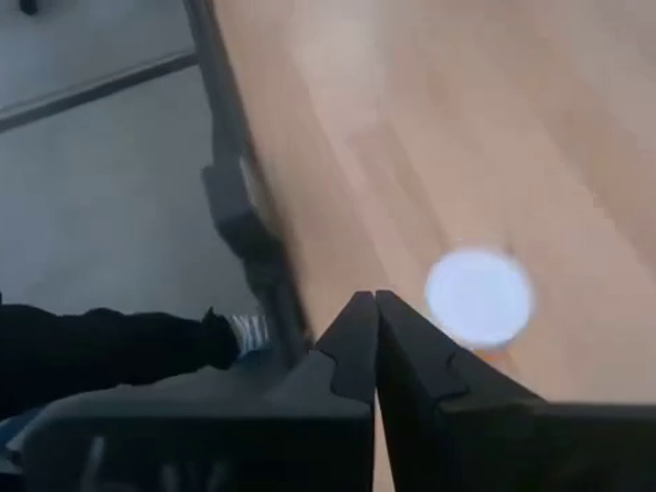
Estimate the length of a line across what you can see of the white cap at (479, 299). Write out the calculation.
Actual size ≈ 4.3 cm
Edge pixels: (427, 299), (532, 299)
Size in pixels = 532 - 427 = 105 px
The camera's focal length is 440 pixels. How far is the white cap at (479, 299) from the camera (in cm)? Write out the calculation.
Depth = focal length × actual size / size in pixels = 440 × 4.3 / 105 = 18.0 cm
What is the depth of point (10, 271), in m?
1.129
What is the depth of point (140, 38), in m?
1.466
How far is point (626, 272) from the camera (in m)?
0.245
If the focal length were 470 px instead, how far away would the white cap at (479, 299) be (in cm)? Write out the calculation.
Depth = focal length × actual size / size in pixels = 470 × 4.3 / 105 = 19.2 cm
